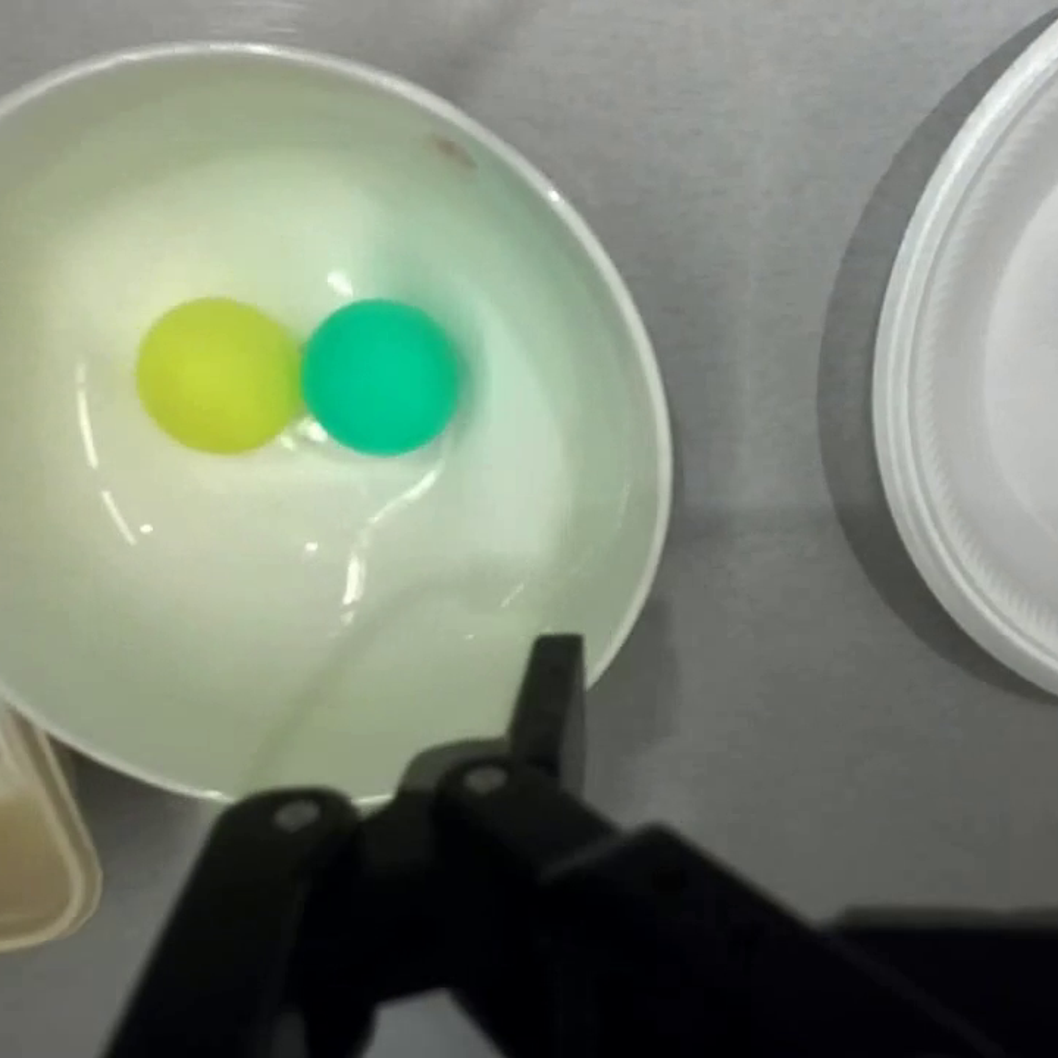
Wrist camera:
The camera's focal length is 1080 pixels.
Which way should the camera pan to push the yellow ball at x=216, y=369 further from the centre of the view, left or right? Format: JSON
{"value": "right"}
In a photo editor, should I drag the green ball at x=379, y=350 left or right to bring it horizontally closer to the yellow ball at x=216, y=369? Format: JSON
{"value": "left"}
